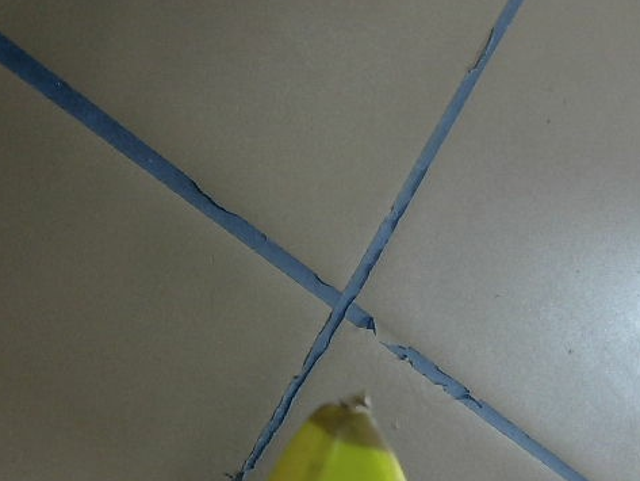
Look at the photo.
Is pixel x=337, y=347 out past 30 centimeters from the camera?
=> Yes
